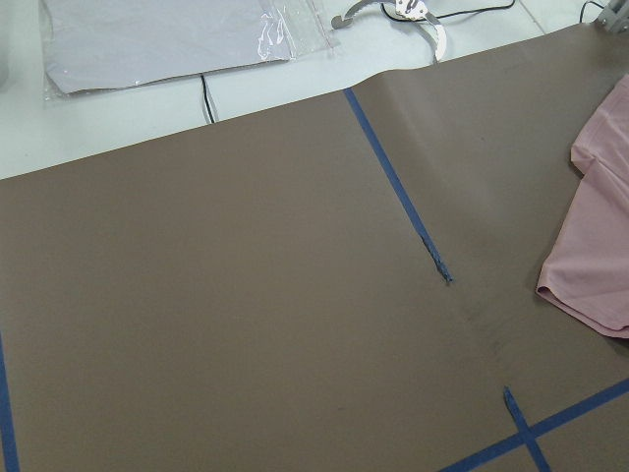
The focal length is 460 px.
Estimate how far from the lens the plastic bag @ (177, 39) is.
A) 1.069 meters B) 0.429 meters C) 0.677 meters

C)

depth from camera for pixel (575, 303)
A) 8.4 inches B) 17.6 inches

B)

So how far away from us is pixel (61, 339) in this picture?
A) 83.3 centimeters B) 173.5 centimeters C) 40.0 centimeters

C)

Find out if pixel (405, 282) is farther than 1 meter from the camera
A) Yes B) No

B)

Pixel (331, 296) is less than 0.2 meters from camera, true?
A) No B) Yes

A)

